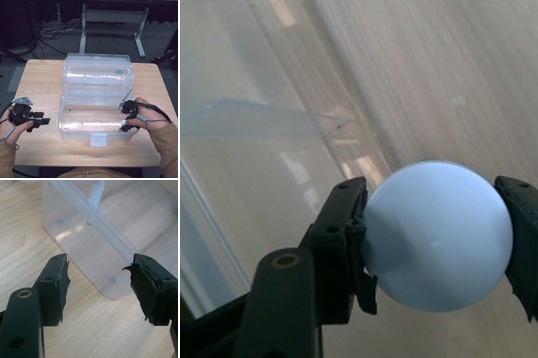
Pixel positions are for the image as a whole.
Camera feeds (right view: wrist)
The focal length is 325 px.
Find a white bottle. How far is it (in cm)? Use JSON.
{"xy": [435, 236], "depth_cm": 7.9}
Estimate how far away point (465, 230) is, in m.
0.079
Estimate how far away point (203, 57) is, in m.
0.172
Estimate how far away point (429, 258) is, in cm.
8.0
